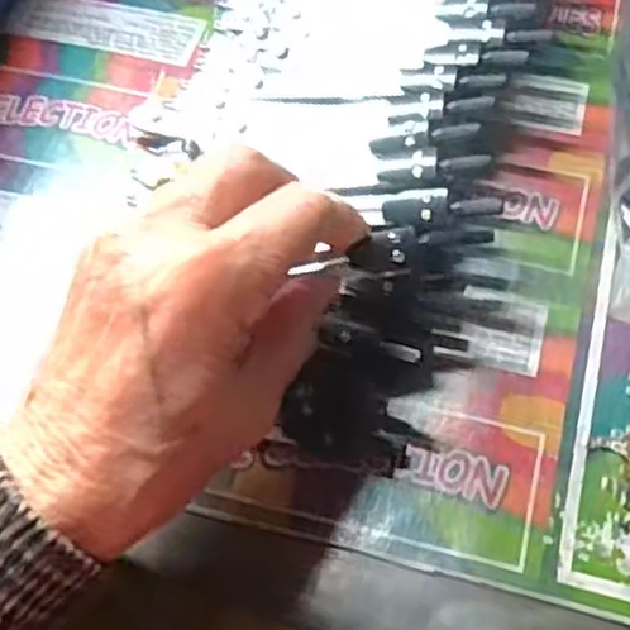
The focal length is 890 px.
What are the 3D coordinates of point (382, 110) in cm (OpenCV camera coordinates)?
(2.5, -7.7, 32.8)

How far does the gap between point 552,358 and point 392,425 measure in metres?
0.06

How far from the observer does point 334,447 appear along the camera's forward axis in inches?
11.95

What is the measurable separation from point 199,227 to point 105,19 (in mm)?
224

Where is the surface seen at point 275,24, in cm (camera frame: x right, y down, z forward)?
(-1.7, -12.6, 38.1)

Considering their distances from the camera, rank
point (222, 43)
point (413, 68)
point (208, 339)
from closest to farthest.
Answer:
1. point (208, 339)
2. point (413, 68)
3. point (222, 43)

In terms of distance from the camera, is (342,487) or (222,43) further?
(222,43)

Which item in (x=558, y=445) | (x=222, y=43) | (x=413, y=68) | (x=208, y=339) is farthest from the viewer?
(x=222, y=43)

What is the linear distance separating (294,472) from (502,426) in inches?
2.88

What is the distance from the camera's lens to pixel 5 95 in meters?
0.40

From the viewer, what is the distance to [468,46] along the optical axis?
33.4cm

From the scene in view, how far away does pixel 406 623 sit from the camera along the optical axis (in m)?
0.28

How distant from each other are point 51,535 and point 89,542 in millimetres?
13

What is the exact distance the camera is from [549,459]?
0.30 m

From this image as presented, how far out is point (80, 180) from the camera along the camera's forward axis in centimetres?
37.4

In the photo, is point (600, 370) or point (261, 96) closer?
point (600, 370)

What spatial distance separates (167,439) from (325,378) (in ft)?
0.30

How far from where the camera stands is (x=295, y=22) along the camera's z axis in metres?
0.38

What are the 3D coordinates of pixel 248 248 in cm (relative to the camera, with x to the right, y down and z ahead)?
(-1.7, -1.7, 23.2)

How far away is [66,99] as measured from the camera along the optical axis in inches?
15.69

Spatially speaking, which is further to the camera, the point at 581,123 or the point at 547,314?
the point at 581,123

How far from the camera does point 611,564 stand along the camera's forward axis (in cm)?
28.1

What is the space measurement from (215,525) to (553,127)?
209 millimetres
